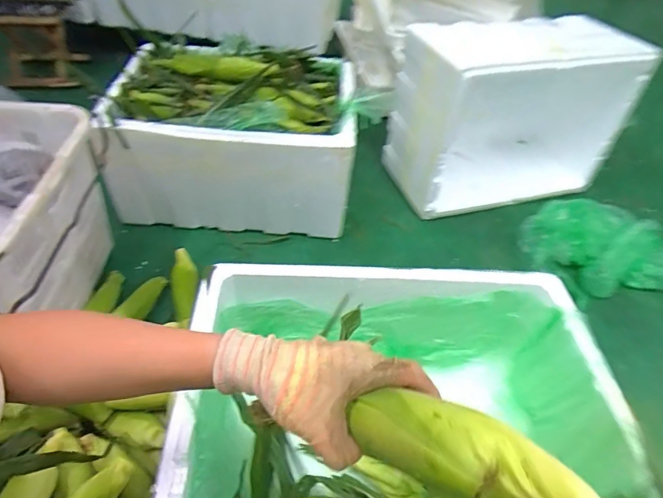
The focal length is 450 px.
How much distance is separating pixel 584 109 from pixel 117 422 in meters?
1.39

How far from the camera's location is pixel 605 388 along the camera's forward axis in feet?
2.11

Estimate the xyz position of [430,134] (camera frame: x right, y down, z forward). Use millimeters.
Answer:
(256, -297, 1180)

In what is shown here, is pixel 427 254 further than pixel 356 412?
Yes

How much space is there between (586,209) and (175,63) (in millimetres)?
1102

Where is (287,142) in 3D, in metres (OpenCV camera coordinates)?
(-0.098, -0.237, 1.010)

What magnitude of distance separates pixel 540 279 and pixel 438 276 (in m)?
0.17

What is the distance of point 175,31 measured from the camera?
1.51 m

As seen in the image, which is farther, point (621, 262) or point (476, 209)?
point (476, 209)

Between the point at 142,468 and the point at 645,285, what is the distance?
1215mm

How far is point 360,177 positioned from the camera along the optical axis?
4.648 feet

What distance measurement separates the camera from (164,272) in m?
1.09

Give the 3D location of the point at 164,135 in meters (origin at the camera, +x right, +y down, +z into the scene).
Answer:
(-0.361, -0.247, 0.984)

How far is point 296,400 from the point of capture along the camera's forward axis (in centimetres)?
32.2

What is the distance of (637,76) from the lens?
47.36 inches

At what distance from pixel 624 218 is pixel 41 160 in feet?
4.43

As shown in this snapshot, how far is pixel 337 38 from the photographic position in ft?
5.77

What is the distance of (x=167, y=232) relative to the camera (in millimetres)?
1190

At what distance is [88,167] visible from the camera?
0.87 metres

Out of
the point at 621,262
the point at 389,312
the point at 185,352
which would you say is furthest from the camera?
the point at 621,262

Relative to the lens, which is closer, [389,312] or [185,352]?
[185,352]

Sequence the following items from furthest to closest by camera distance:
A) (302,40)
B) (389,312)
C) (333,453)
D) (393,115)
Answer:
(302,40), (393,115), (389,312), (333,453)

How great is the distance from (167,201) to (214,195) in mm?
115
